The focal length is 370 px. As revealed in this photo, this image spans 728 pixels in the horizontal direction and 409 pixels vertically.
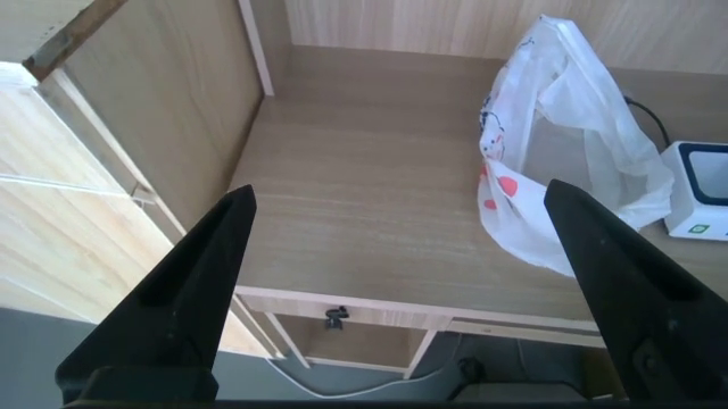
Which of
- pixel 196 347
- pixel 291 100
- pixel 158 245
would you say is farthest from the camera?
pixel 291 100

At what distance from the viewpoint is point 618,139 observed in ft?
1.66

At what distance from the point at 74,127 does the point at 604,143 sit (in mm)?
610

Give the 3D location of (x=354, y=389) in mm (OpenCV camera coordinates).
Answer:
(-25, 471, 1005)

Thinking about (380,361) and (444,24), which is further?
(380,361)

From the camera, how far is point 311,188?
501mm

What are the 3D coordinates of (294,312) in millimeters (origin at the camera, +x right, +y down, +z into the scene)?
(-99, 144, 539)

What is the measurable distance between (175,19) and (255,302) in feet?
1.14

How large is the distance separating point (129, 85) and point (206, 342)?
0.32 metres

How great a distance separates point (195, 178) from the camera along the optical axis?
17.71 inches

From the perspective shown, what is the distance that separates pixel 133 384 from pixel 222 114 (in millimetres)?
476

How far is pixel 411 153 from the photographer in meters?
0.54

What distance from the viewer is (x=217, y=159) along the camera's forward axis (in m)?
0.50

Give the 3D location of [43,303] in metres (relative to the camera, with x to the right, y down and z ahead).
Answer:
(-0.792, 0.226, 0.929)

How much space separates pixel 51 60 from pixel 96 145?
2.99 inches

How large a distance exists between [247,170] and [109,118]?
210 mm

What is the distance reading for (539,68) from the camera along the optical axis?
499 millimetres

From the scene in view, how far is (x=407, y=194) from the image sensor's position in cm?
49.7

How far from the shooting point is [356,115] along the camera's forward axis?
0.58 m

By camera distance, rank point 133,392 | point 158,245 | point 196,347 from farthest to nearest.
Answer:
point 158,245
point 196,347
point 133,392

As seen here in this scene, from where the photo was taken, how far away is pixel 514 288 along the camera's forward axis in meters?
0.43

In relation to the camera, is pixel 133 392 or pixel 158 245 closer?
pixel 133 392

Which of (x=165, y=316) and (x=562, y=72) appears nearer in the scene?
(x=165, y=316)
